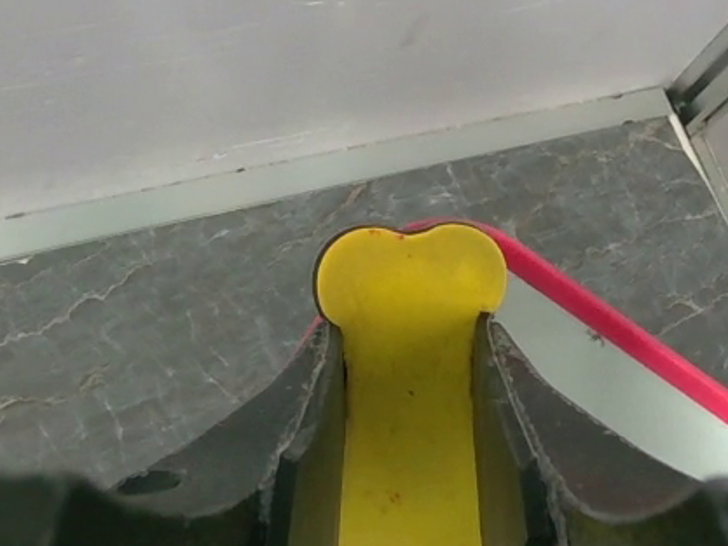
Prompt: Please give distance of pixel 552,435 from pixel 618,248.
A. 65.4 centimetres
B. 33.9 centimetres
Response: B. 33.9 centimetres

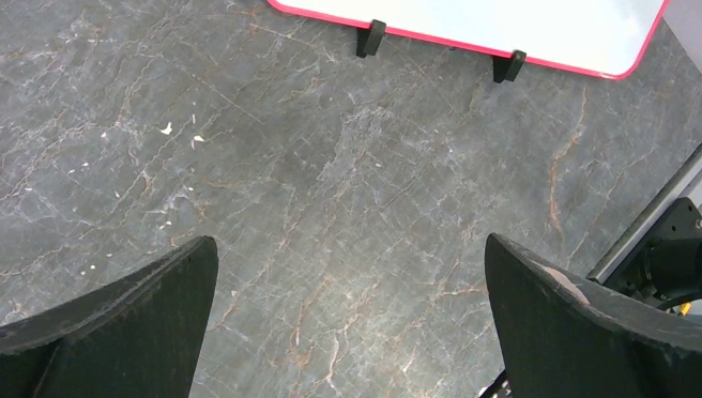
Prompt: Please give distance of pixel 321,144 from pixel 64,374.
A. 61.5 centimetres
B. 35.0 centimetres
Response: B. 35.0 centimetres

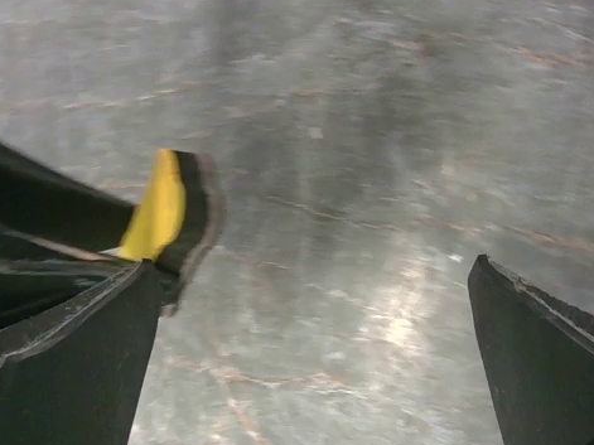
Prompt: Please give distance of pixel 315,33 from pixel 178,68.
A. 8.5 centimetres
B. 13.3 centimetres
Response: A. 8.5 centimetres

